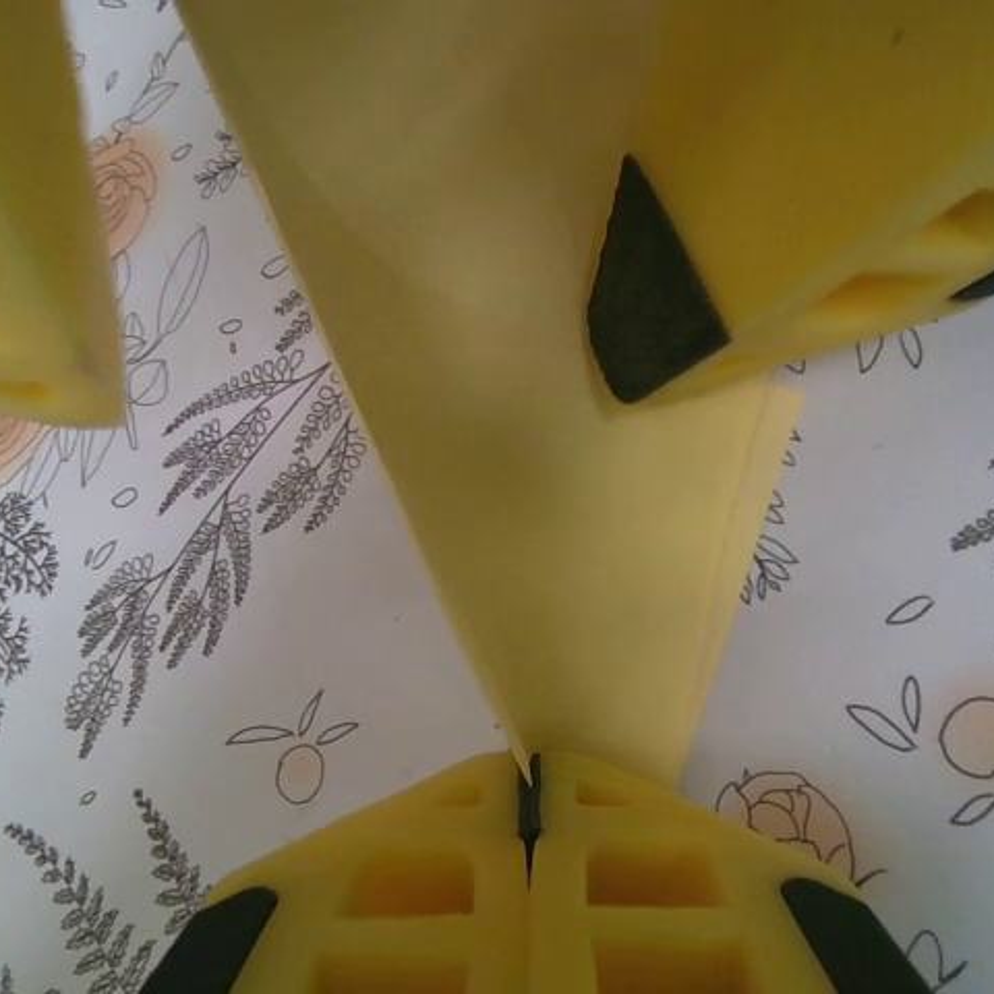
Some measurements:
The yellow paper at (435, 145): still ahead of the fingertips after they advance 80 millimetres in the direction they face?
No
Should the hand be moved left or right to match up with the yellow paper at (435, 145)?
left
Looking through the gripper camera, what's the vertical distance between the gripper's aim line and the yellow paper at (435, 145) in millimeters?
67 up
